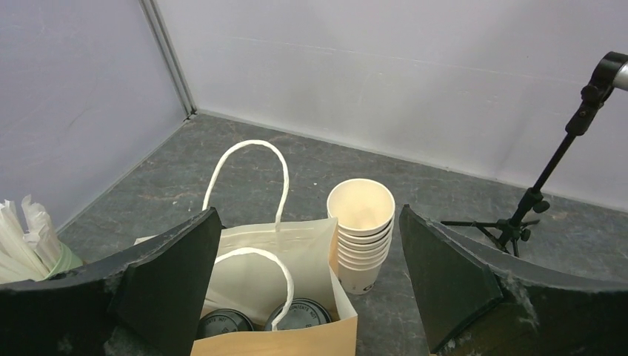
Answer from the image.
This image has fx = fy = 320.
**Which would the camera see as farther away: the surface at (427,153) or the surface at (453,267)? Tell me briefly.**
The farther one is the surface at (427,153).

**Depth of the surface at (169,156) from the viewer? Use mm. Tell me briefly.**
I'd estimate 854 millimetres.

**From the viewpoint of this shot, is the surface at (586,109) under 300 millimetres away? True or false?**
False.

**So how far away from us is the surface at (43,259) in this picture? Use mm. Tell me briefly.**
It's about 436 millimetres away.

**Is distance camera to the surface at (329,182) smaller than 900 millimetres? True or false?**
True.

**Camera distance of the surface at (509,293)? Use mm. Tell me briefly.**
I'd say 67 millimetres.

